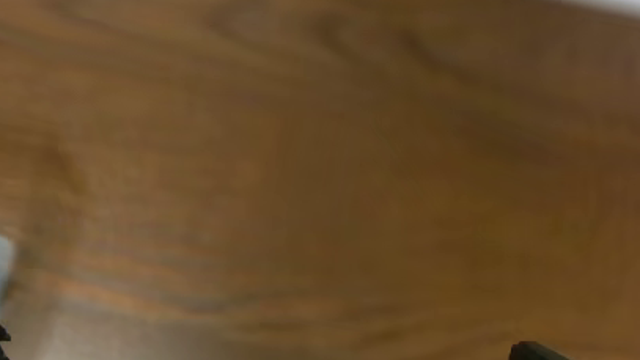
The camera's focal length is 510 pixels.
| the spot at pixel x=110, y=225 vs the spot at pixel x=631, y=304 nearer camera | The spot at pixel x=110, y=225 |
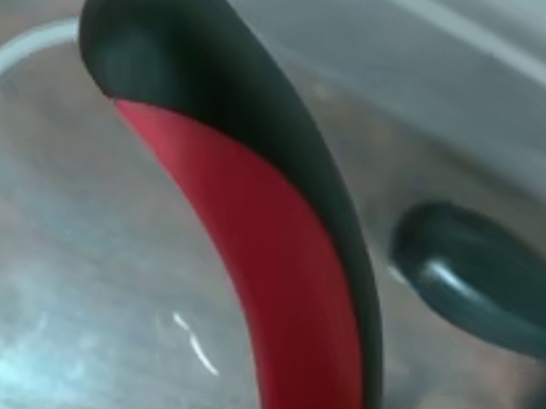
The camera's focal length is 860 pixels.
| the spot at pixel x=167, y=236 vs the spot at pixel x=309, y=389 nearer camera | The spot at pixel x=309, y=389 |
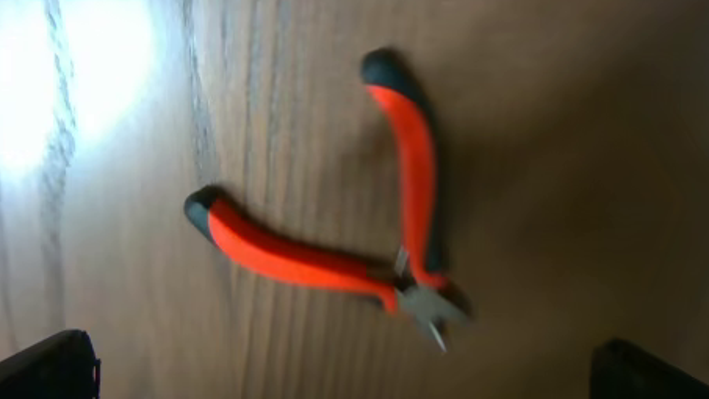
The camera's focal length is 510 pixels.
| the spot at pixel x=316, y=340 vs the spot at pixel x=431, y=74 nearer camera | The spot at pixel x=431, y=74 |
